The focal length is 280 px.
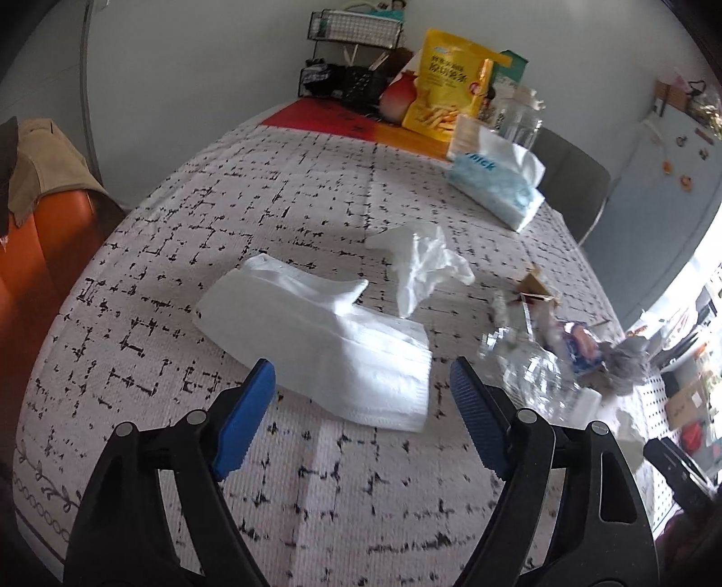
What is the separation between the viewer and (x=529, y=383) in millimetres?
163

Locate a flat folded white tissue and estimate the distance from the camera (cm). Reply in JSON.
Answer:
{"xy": [325, 342], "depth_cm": 14.0}

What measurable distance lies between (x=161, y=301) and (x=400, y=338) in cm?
17.6

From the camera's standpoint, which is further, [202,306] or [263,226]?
[263,226]

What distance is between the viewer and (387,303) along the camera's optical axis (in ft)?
0.714

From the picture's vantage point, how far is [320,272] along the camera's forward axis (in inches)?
8.84

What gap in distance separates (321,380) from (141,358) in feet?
0.414

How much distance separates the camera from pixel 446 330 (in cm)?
21.2

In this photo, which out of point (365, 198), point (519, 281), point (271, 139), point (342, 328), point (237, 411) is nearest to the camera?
point (237, 411)

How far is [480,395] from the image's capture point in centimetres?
8.4

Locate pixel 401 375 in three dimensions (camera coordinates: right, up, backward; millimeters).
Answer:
(24, -50, -153)

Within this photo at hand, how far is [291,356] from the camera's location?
0.483 feet

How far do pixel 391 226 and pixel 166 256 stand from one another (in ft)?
0.740

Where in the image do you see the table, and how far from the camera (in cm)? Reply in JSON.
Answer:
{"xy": [315, 496], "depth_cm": 11.7}

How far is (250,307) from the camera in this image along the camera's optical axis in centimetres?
16.0

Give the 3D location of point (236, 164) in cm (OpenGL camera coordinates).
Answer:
(-16.8, 16.9, -32.2)

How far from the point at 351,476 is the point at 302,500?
3.1cm

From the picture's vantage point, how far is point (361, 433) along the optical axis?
148 millimetres

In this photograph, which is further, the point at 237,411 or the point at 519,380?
the point at 519,380
